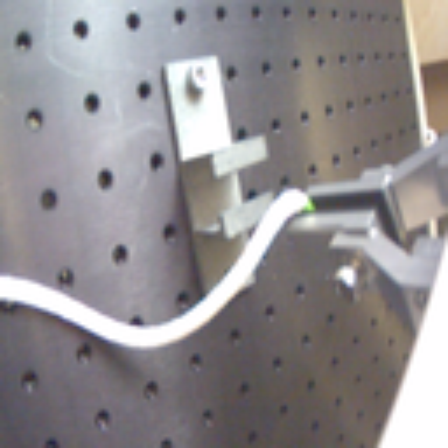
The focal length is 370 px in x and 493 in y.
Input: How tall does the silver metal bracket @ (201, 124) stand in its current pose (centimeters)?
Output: 2.8
